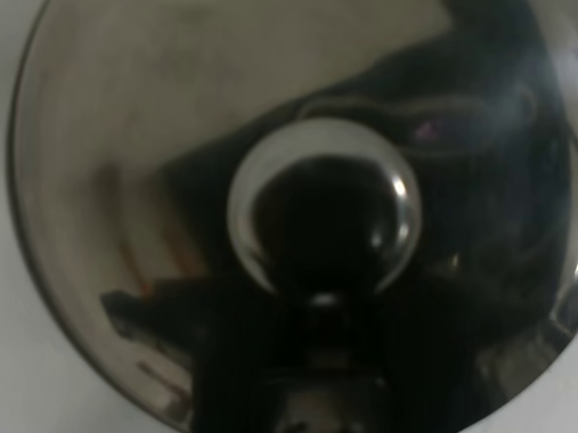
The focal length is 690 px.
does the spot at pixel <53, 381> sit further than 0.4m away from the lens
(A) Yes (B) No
B
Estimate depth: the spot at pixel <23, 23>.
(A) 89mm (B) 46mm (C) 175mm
C
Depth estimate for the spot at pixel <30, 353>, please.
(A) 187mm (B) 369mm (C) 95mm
A
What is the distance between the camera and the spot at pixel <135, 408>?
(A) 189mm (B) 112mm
A
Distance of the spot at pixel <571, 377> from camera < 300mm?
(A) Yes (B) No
A
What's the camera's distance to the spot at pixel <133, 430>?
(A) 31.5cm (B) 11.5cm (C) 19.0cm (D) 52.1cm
C
